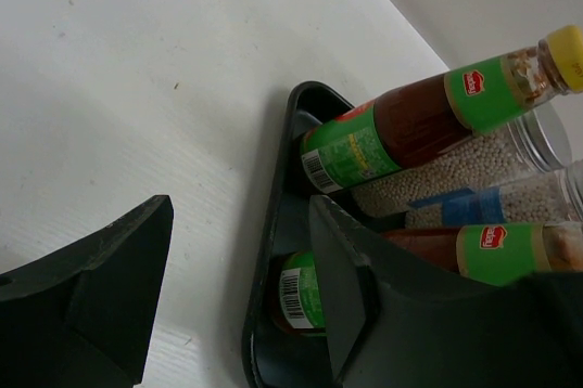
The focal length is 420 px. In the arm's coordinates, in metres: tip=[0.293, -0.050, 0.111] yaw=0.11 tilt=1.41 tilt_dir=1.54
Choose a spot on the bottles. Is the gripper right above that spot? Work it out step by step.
Bottles: at (423, 114)
Where the gripper would land: (116, 258)
Gap right in the image ≈ 0.121 m
Gap up in the image ≈ 0.079 m
Image right, in the arm's axes = (cos(yaw), sin(yaw)) = (cos(0.11), sin(0.11)) = (0.994, 0.110)
Image up, in the arm's axes = (-sin(yaw), cos(yaw)) = (-0.110, 0.994)
Move = gap right × image right + gap up × image up = 0.121 × (0.994, 0.110) + 0.079 × (-0.110, 0.994) = (0.112, 0.092) m
New position = tip + move = (0.293, -0.050) + (0.112, 0.092) = (0.405, 0.042) m
Length of the move = √(0.112² + 0.092²) = 0.145 m
Lined up (within 0.02 m)? 0.145 ≥ 0.02, so no
